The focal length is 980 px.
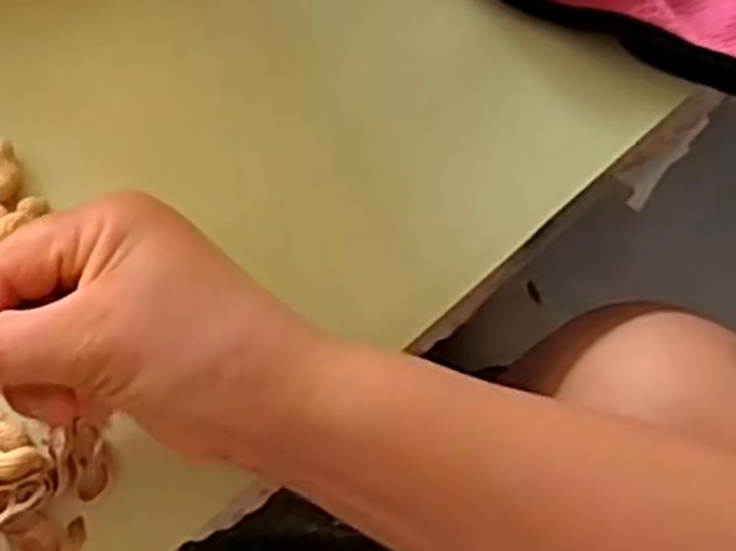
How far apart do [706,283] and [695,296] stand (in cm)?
3.4

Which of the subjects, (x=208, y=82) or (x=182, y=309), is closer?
(x=182, y=309)

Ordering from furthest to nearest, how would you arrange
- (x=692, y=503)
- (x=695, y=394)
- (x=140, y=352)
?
(x=695, y=394)
(x=692, y=503)
(x=140, y=352)

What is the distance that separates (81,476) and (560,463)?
0.165 metres

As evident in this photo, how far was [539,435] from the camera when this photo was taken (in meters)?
0.299

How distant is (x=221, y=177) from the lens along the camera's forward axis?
0.402m

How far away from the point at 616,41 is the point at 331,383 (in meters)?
0.222

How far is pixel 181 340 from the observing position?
0.279 metres

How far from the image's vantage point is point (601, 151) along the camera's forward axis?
0.407 meters

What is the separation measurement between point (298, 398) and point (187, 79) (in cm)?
18.2

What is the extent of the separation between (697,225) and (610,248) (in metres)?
0.131

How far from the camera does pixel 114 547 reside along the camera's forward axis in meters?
0.348

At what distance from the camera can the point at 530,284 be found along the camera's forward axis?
35.43 inches

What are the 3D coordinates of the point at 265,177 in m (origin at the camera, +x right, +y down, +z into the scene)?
(-0.043, -0.040, 0.400)

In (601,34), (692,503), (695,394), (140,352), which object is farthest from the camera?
(601,34)

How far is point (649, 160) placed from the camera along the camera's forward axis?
75.3 centimetres

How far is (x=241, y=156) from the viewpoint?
403mm

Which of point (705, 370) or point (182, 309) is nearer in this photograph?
point (182, 309)

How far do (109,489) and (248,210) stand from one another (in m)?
0.122

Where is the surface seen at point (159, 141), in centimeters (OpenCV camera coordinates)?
(-8.9, -5.7, 40.7)

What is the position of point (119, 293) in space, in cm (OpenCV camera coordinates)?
(-7.3, 0.5, 28.3)

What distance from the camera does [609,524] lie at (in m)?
0.297

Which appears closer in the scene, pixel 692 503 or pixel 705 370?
pixel 692 503
